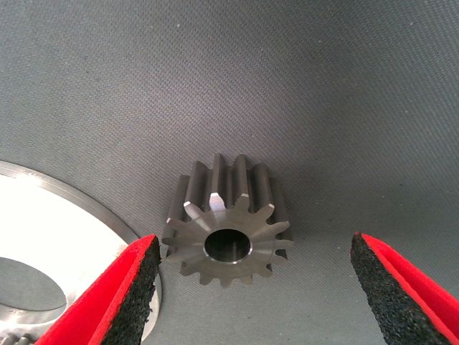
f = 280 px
For the gear at pixel column 214, row 246, the width is 3.9cm.
From where the picture was taken, the gear at pixel column 214, row 246 is about 9.3cm away.
